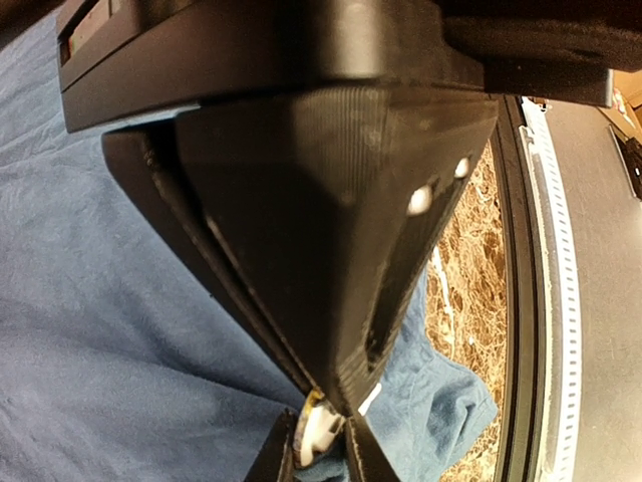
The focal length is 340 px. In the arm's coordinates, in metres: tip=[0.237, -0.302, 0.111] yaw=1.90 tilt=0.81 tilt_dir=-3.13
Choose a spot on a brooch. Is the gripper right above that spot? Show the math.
Brooch: pixel (321, 430)
Spot straight below the gripper: (320, 424)
Error right in the image ≈ -0.006 m
Error up in the image ≈ 0.002 m
Image right, in the arm's axes = (cos(yaw), sin(yaw)) = (cos(1.90), sin(1.90)) = (-0.323, 0.946)
Image up, in the arm's axes = (-sin(yaw), cos(yaw)) = (-0.946, -0.323)
Move = error right * image right + error up * image up = -0.006 * (-0.323, 0.946) + 0.002 * (-0.946, -0.323) = (0.000, -0.006) m
Goal = tip + move = (0.237, -0.302) + (0.000, -0.006) = (0.237, -0.308) m
Distance to move = sqrt(0.000^2 + (-0.006)^2) = 0.006 m
Lined up (within 0.02 m)? 0.006 < 0.02, so yes
